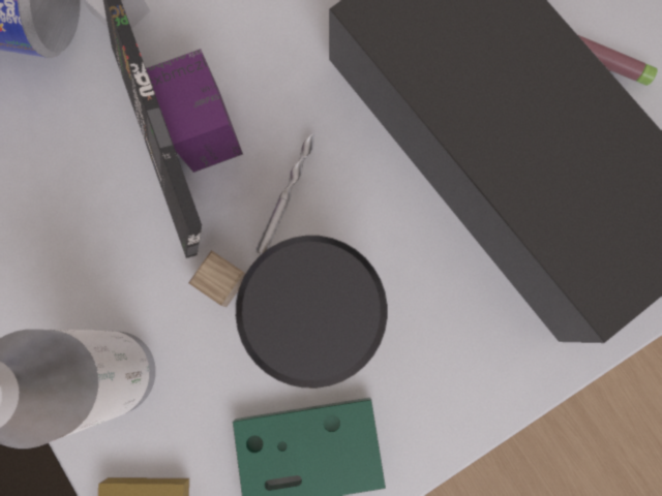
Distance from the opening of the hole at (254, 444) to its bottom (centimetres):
0.9
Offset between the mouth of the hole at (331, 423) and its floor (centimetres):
0.4
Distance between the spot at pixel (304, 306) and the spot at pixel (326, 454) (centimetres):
12.9
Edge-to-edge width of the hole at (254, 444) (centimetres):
1.1
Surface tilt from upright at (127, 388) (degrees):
0
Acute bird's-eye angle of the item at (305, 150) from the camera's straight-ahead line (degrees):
22
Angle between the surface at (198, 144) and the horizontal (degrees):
90
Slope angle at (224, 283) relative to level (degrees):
1
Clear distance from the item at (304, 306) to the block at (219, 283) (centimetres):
1.5
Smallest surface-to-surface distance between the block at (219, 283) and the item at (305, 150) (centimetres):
1.5
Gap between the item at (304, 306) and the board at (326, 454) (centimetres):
1.9
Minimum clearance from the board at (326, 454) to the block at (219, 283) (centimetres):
7.1
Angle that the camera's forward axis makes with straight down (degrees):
8
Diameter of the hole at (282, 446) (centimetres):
0.6
